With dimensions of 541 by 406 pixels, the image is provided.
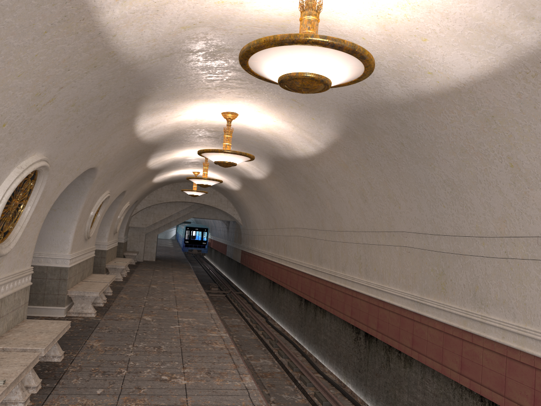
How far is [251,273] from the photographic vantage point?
20.8 m

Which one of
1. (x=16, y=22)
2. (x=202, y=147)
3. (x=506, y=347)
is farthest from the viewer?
(x=202, y=147)

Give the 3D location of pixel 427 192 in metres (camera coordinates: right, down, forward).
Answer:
(2.09, -0.14, 6.25)

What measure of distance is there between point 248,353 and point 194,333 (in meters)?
3.63

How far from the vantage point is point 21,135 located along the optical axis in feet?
14.2

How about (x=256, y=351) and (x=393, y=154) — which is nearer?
(x=393, y=154)

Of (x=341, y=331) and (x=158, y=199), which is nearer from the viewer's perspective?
(x=341, y=331)

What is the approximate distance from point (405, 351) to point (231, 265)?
67.0ft

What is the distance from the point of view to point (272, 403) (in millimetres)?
8651

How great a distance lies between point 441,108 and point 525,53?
132cm

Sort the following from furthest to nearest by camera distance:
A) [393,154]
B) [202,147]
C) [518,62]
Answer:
[202,147]
[393,154]
[518,62]

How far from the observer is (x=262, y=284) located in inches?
722

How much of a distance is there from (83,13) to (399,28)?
2601 mm

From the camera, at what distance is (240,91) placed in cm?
687

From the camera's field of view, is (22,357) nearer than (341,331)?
Yes

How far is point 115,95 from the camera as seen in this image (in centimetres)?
547

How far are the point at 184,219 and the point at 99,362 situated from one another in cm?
1825

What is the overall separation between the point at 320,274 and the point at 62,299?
5755mm

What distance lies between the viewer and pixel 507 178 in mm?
4746

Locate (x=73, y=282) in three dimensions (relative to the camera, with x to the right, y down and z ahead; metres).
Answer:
(-4.18, 1.69, 9.94)

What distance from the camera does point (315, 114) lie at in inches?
277

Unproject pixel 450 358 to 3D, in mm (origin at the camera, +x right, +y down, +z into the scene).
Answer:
(2356, 2031, 6136)

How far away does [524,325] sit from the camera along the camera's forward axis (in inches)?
194
